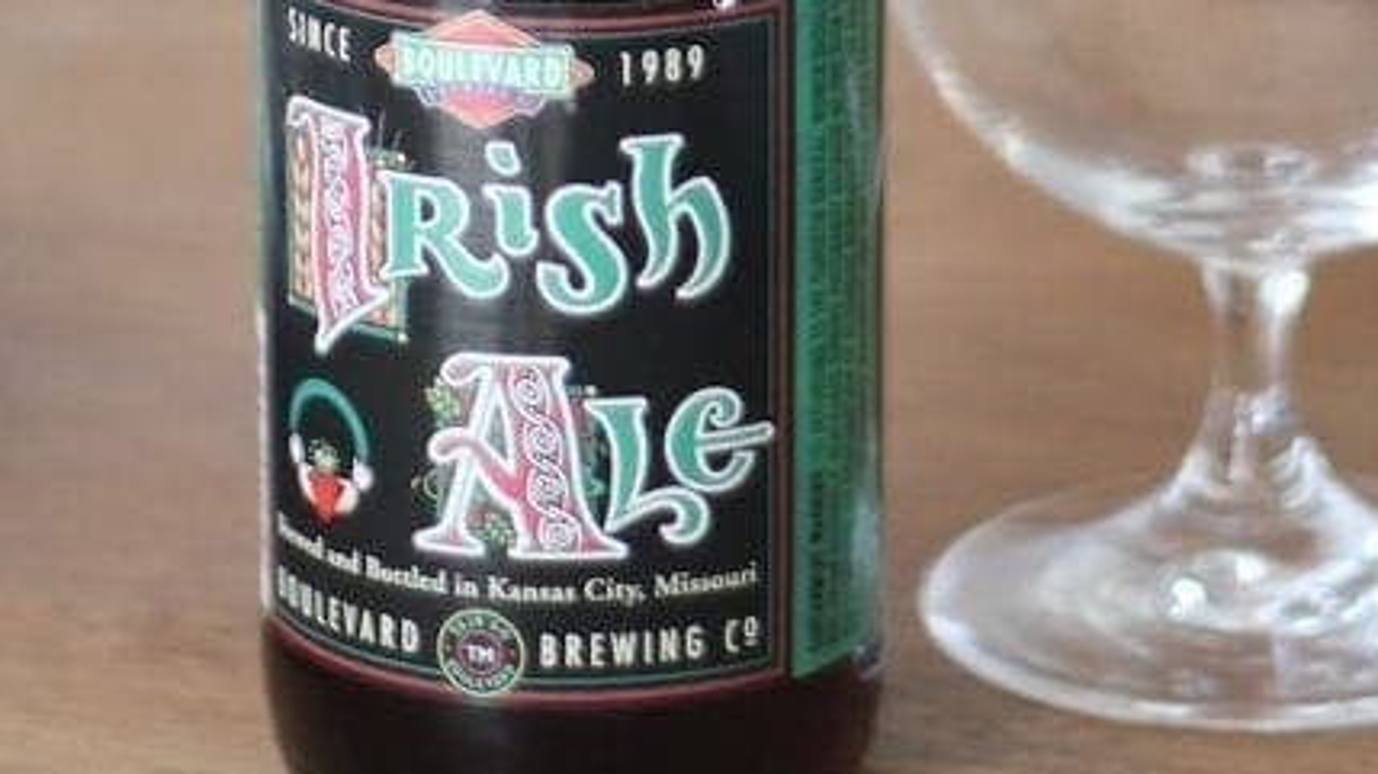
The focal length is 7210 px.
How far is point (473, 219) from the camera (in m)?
0.70
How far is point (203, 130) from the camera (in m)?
0.91
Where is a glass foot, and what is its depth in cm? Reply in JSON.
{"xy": [1247, 608], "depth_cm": 77.9}
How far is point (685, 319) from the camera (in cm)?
70.9
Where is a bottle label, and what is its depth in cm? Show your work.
Pixel: (570, 338)
Endpoints: (557, 11), (583, 704)
Apparent span = sqrt((583 - 557)**2 + (704 - 11)**2) = 693 px
Actual span ~ 6.8 cm
Depth = focal length * actual span / apparent span = 7210 * 6.8 / 693 = 70.7 cm
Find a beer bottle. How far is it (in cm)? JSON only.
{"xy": [573, 33], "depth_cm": 69.9}
